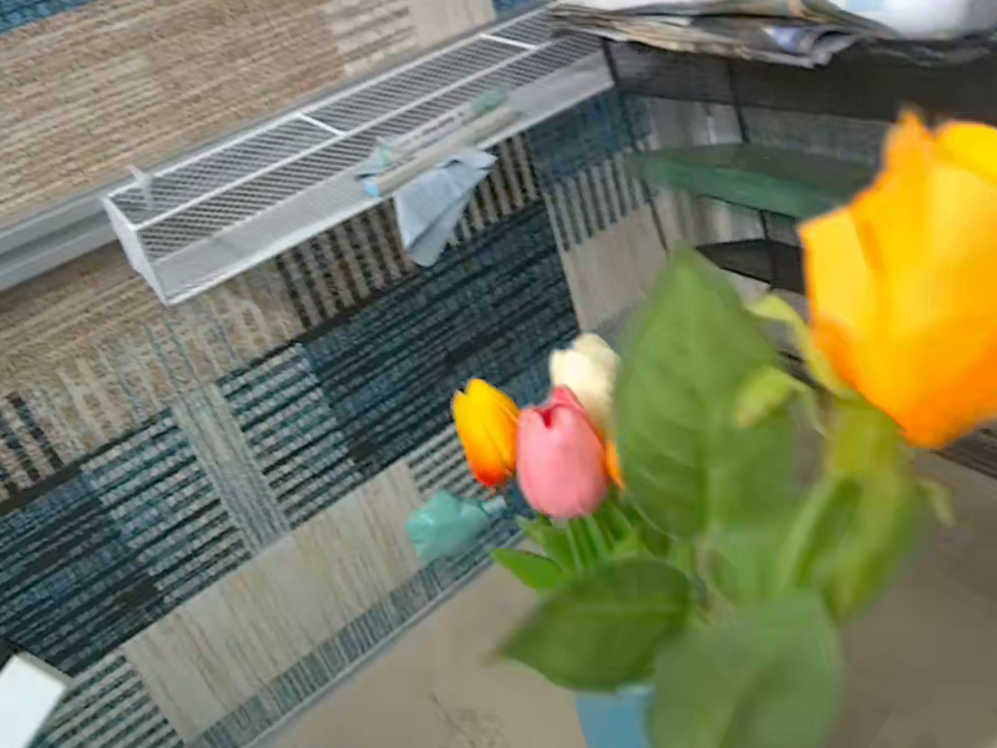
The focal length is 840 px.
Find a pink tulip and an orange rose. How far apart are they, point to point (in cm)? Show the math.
Pink tulip: pixel (563, 471), depth ≈ 31.5 cm
Orange rose: pixel (970, 268), depth ≈ 15.8 cm
Gap across the image ≈ 9.7 cm
Depth gap = 31.5 - 15.8 = 15.7 cm
Distance = sqrt(gap across the image^2 + depth gap^2) = sqrt(9.7^2 + 15.7^2) = 18.5 cm
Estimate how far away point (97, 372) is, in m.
0.59
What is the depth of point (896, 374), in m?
0.17
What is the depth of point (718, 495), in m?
0.18
